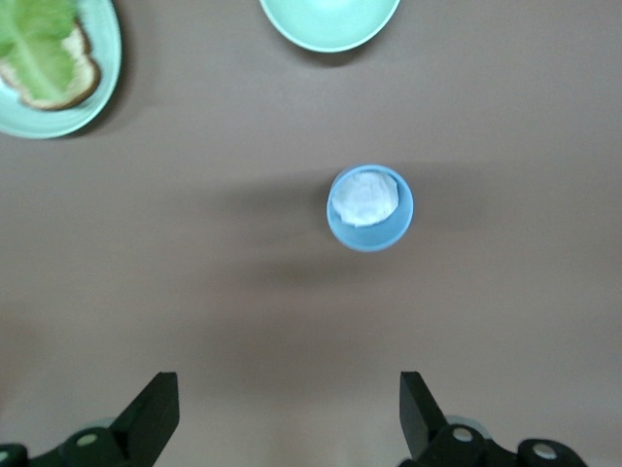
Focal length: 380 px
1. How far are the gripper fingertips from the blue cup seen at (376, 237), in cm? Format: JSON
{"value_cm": 25.6}
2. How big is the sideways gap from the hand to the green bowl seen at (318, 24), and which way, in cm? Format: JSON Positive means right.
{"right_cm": 1.4}
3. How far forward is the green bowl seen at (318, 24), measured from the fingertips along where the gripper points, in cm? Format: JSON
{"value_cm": 23.6}
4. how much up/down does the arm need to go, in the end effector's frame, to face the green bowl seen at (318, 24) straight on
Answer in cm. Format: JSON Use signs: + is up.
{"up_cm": 25.7}
